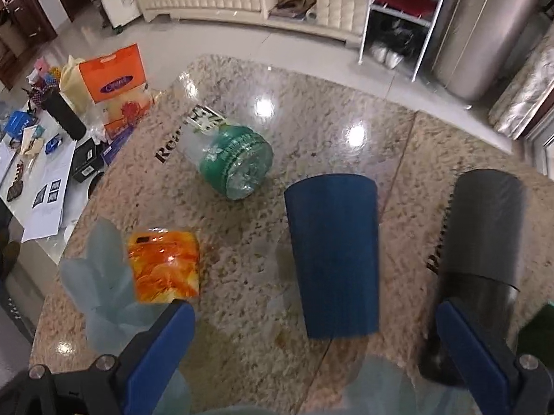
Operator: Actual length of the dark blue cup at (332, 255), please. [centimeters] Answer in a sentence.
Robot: Taking its longest dimension, the dark blue cup at (332, 255) measures about 12.2 centimeters.
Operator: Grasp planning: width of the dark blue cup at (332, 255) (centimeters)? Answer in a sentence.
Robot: The width of the dark blue cup at (332, 255) is 6.6 centimeters.
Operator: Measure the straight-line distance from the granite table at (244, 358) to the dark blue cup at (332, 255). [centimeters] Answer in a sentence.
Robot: The dark blue cup at (332, 255) lies at a distance from the granite table of about 13.3 centimeters.
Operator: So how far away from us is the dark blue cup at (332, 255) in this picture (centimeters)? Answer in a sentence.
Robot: Judging by eye, the dark blue cup at (332, 255) is 20.6 centimeters from the camera.
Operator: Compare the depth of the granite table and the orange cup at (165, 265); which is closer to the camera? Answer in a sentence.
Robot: Comparing the granite table and the orange cup at (165, 265), the smaller distance from the camera belongs to the orange cup.
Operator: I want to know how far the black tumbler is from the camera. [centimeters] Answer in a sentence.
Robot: The depth of the black tumbler is 20.0 centimeters.
